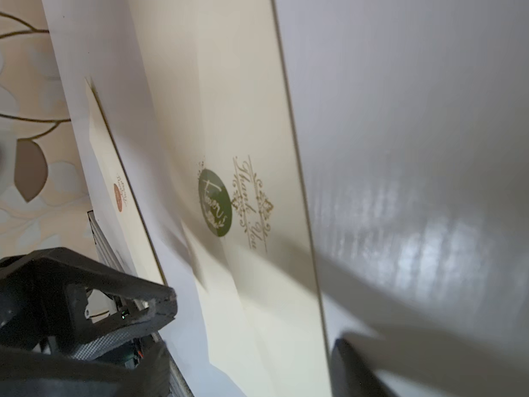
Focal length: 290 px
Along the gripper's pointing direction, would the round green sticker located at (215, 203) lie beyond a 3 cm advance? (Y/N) Y
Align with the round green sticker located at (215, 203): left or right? left
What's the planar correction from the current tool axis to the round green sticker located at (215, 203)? left 1.6 cm and up 2.3 cm
